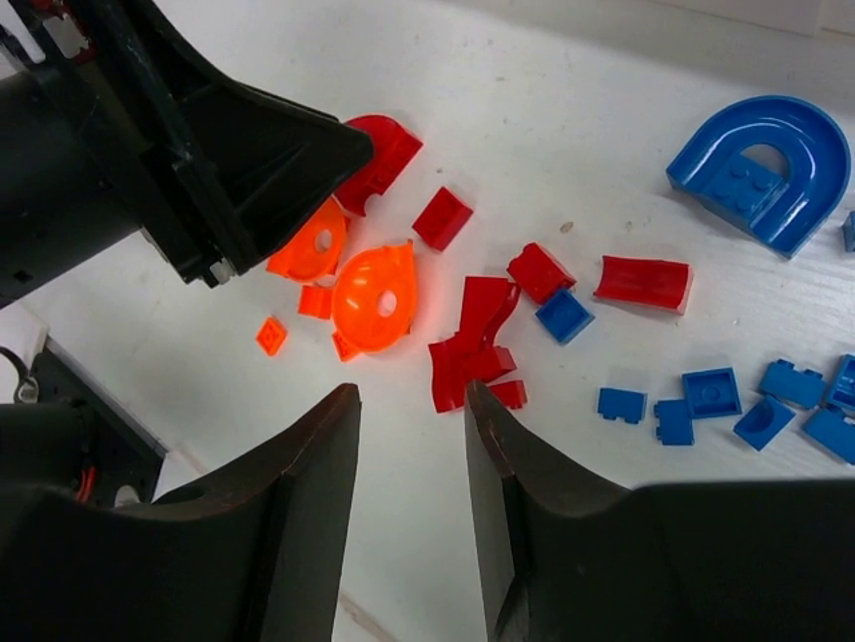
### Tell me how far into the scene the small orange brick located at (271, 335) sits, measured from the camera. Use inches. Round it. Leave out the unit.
12

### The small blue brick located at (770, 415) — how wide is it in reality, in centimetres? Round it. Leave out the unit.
1

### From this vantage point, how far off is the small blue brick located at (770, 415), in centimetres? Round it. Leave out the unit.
16

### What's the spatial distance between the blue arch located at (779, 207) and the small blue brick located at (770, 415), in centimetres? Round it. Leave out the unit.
7

